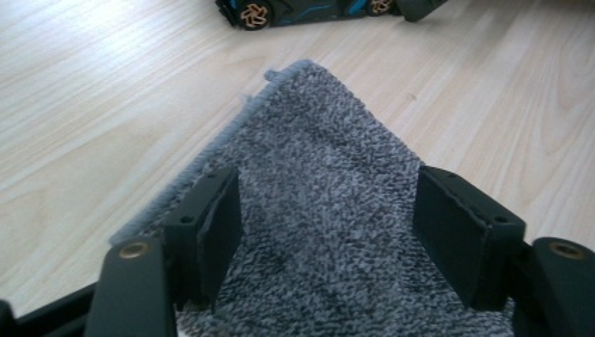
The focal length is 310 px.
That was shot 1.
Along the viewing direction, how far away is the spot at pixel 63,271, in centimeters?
12.3cm or so.
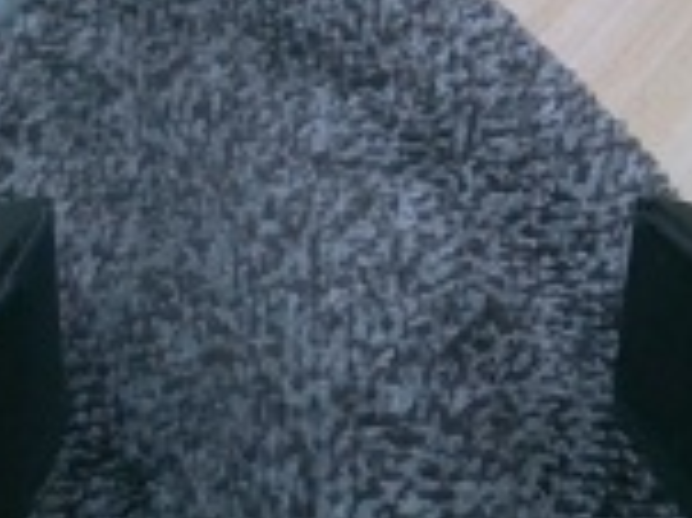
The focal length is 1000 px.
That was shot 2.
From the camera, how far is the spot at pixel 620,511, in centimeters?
Close to 9.9cm.
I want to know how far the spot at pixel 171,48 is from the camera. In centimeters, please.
12.5cm or so.
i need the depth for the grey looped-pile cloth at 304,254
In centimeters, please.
I'd say 10.0cm.
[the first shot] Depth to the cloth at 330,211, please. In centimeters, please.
The depth is 10.0cm.
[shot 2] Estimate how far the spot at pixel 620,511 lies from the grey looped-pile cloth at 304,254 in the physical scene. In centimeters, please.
About 3.9cm apart.
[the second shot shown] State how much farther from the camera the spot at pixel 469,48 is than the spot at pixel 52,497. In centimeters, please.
About 2.2cm.
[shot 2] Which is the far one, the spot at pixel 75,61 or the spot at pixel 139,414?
It would be the spot at pixel 75,61.
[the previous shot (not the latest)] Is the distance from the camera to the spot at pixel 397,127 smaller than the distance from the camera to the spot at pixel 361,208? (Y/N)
N
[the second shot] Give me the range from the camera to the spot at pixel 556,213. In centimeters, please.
10.9cm, roughly.
